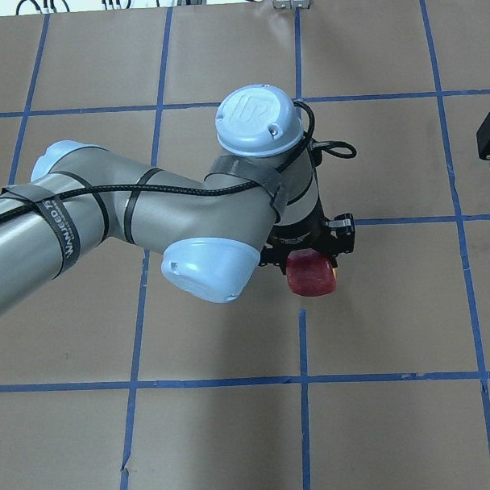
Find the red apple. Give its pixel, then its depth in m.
(309, 272), 0.753 m
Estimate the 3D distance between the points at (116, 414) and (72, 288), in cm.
20.7
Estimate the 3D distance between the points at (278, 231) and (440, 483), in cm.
39.3
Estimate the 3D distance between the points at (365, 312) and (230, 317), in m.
0.197
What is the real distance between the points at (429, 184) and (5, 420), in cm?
71.5
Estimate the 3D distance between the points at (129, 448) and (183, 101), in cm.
57.3
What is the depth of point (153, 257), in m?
0.873
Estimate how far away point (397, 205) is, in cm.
88.7
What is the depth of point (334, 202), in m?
0.898
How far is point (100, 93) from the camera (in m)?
1.011
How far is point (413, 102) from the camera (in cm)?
96.3
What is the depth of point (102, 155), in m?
0.515
